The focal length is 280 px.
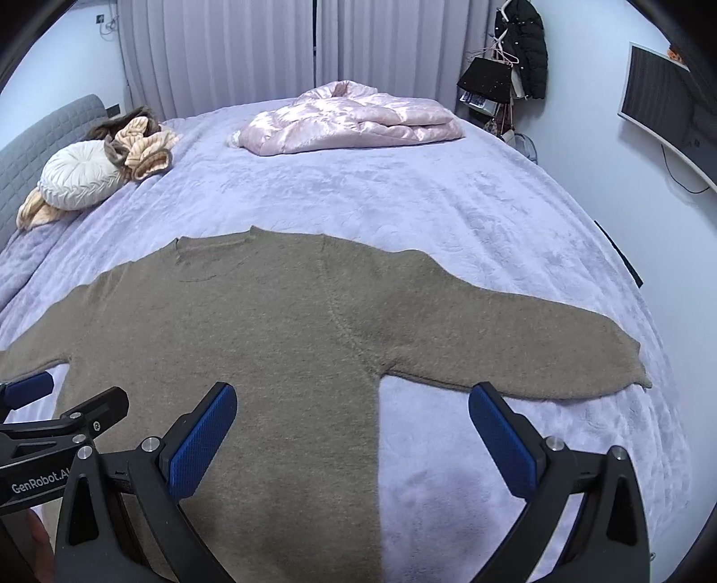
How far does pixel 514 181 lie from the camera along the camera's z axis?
0.47 metres

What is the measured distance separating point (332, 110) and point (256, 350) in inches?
25.38

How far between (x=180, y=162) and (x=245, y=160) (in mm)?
249

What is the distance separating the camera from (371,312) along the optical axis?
0.911 ft

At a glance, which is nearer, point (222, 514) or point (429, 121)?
point (222, 514)

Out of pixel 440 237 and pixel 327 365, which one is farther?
pixel 440 237

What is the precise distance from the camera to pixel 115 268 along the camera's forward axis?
12.98 inches

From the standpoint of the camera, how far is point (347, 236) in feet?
1.18

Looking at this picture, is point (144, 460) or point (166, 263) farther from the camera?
point (166, 263)

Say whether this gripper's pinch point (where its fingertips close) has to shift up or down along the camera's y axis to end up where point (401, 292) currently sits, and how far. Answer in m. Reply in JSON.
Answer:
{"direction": "up", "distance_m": 0.051}

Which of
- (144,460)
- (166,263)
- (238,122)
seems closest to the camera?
(144,460)

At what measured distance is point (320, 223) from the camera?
0.38 meters

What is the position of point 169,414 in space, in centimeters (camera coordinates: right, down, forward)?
(-17.0, 10.1, 20.3)

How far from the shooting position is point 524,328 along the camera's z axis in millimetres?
258

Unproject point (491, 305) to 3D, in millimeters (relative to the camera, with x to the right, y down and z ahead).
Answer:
(160, -1, 284)

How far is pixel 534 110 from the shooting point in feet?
3.72

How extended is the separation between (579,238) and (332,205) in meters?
0.45

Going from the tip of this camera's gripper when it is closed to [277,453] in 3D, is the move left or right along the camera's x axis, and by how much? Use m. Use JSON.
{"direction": "left", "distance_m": 0.059}

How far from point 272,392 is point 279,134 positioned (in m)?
0.61

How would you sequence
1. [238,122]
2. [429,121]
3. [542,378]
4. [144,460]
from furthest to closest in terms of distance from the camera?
[238,122], [429,121], [542,378], [144,460]

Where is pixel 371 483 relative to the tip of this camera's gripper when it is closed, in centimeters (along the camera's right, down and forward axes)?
(1.4, 9.5, 4.6)

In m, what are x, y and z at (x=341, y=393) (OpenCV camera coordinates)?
(-0.008, 0.073, 0.226)

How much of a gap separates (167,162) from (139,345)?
0.62m

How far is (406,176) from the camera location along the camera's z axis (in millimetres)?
459

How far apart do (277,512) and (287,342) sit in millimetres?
156

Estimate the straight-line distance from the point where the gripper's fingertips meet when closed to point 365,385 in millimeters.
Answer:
108

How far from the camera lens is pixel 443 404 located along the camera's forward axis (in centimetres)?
21.6
